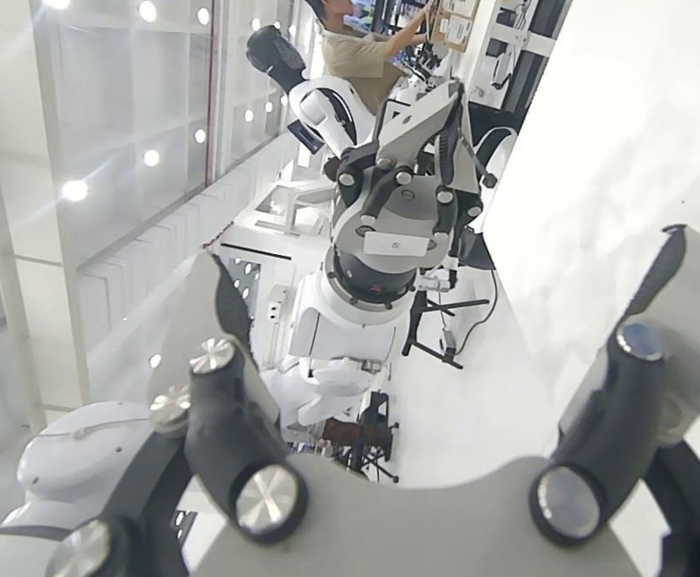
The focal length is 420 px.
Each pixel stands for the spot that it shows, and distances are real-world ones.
The segment joining pixel (x=544, y=368) and pixel (x=285, y=211) has a length of 5.67 metres.
The distance of pixel (x=472, y=244) from pixel (x=678, y=131) is about 1.62 metres.
Looking through the camera, pixel (x=203, y=55) is about 5.39 metres away.
From the lens, pixel (x=9, y=176) is about 3.57 metres away.
The camera depth at pixel (x=285, y=211) is 5.79 metres.
The depth of pixel (x=544, y=368) minus the depth of pixel (x=678, y=131) comes out to 0.13 metres.
The picture puts pixel (x=512, y=426) at a depth of 1.89 metres.
Measured in 3D, the distance from pixel (x=203, y=55) to pixel (x=9, y=176) is 2.97 metres.
